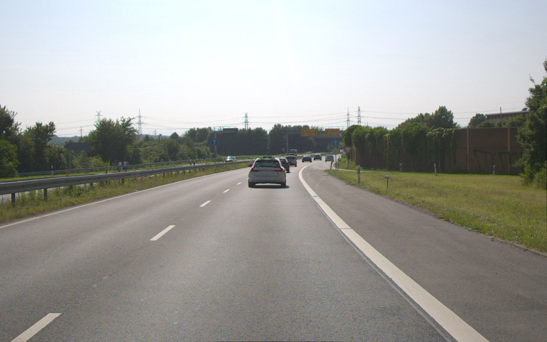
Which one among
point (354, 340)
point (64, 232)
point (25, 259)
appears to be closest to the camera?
point (354, 340)

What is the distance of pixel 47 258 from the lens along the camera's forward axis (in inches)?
587

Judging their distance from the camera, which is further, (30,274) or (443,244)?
(443,244)

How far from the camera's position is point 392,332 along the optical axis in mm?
8670

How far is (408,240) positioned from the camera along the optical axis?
18284mm

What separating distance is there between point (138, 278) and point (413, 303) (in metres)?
3.79

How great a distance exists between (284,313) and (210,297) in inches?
52.4

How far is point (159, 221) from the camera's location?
77.6 ft

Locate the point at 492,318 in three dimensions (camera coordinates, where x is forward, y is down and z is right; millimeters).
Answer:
(9439, 1451, 2132)

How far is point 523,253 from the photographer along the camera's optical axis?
52.7 ft

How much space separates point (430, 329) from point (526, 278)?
4184 mm

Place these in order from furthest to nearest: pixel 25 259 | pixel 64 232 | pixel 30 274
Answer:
1. pixel 64 232
2. pixel 25 259
3. pixel 30 274

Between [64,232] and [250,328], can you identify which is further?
[64,232]

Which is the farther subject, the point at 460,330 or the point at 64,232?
the point at 64,232

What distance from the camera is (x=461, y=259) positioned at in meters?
15.2

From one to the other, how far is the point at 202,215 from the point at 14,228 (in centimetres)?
636

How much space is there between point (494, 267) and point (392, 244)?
382 centimetres

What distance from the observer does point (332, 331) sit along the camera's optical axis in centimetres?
868

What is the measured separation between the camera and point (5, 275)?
12.7 meters

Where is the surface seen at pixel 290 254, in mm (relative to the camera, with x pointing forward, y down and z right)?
(15567, 1382, 301)

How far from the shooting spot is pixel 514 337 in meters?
8.45

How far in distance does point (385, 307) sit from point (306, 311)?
0.86m

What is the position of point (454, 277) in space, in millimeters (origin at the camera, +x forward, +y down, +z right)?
(12804, 1428, 2404)
